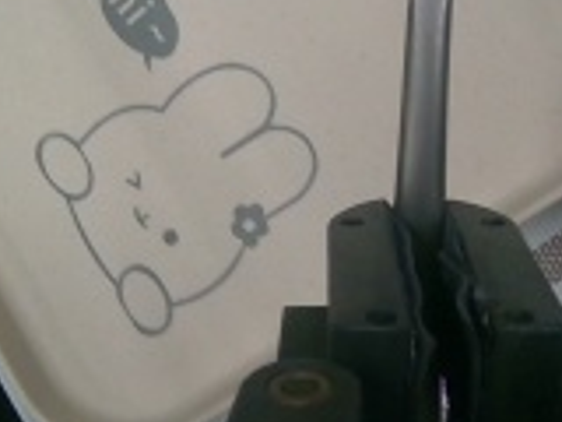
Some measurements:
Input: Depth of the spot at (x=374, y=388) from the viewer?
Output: Around 7.3 cm.
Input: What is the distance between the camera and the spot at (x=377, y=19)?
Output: 22.4 cm.
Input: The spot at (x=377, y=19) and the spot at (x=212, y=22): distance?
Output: Estimated: 5.0 cm.
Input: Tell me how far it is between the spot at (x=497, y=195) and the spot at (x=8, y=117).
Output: I'd say 14.8 cm.
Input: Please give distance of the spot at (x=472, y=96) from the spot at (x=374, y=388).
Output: About 15.9 cm.
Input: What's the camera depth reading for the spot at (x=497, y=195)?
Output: About 21.4 cm from the camera.
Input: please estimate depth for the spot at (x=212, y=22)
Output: 23.3 cm.
